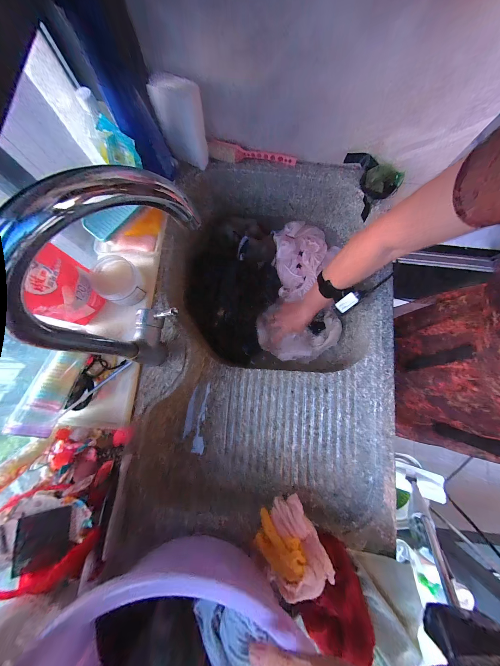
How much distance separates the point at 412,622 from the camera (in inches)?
13.84

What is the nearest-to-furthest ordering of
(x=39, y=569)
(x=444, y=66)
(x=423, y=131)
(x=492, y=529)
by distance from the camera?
(x=39, y=569)
(x=444, y=66)
(x=423, y=131)
(x=492, y=529)

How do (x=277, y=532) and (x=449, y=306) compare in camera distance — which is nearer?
(x=277, y=532)

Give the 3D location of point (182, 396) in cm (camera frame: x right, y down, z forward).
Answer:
(-16.1, 15.1, 51.3)

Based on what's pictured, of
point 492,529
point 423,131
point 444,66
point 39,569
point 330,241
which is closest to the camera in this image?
point 39,569

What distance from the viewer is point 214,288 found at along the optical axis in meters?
0.607

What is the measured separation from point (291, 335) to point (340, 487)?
0.357 metres

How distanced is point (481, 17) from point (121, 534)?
3.171 ft

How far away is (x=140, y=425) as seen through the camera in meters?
0.411

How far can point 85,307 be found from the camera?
0.412 m

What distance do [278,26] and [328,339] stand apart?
0.592 meters

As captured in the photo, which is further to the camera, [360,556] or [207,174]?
[207,174]

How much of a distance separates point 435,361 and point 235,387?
0.438 metres

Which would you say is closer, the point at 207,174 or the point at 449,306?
the point at 449,306

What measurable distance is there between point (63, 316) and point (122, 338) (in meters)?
0.101

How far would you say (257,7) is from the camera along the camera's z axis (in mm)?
320

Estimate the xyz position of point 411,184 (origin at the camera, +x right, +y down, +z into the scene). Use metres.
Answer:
(0.414, -0.380, 0.553)

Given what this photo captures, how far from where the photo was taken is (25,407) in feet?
1.055

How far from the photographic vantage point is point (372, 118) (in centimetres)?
43.7

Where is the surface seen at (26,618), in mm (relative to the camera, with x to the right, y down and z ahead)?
(-282, 361, 272)

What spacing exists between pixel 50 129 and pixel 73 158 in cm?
6.1

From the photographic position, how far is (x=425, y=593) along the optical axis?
0.711 metres

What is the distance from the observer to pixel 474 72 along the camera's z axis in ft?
1.168
